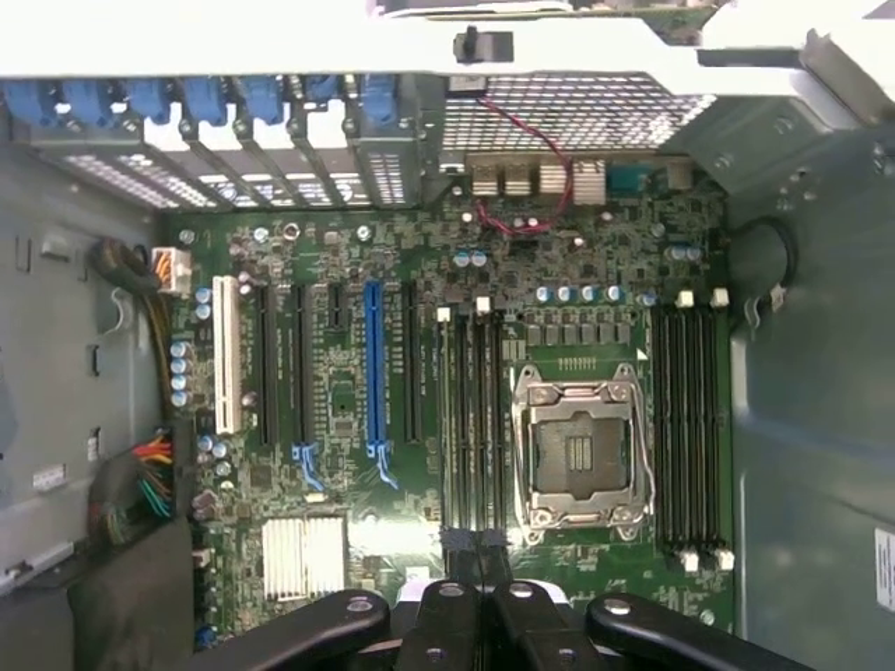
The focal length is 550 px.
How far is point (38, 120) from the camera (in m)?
0.20
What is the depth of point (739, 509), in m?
0.32
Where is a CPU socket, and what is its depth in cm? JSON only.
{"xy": [582, 474], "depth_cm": 31.8}
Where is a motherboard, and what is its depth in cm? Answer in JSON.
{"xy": [396, 378], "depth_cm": 31.8}
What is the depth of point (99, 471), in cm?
25.0
